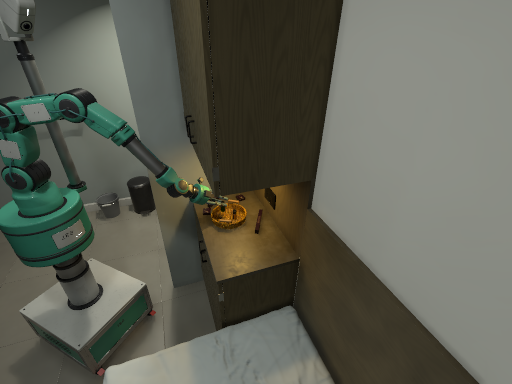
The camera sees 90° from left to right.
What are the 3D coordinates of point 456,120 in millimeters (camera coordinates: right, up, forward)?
(390, 139, 501)

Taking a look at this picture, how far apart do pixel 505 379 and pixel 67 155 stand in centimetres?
178.7

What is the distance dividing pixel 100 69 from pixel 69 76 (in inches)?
10.50

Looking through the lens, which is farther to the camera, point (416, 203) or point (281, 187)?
point (281, 187)

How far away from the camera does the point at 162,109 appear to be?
4.594 ft

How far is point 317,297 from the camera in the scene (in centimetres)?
113.3

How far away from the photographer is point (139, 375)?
108.3 centimetres

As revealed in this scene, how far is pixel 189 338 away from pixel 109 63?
7.970ft

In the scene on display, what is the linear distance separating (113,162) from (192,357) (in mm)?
2341

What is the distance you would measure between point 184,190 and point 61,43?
2.06 m

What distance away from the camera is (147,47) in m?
1.24

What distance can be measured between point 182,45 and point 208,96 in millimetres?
469

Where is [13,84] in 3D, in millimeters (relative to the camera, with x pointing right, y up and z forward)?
(-2077, 921, 2206)

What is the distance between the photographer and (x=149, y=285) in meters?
2.11

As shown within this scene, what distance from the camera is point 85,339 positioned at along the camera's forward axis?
1.41 metres

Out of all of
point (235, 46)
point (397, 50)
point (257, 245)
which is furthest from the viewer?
point (257, 245)

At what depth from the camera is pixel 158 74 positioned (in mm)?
1313

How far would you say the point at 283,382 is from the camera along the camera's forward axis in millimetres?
1061

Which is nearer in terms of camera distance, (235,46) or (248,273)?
(235,46)

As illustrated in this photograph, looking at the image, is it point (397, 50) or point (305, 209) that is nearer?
point (397, 50)

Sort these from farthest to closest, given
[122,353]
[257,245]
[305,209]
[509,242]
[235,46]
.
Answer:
1. [122,353]
2. [257,245]
3. [305,209]
4. [235,46]
5. [509,242]

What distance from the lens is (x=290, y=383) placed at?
3.471 ft

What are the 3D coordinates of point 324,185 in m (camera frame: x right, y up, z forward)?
(0.258, 0.024, 0.970)
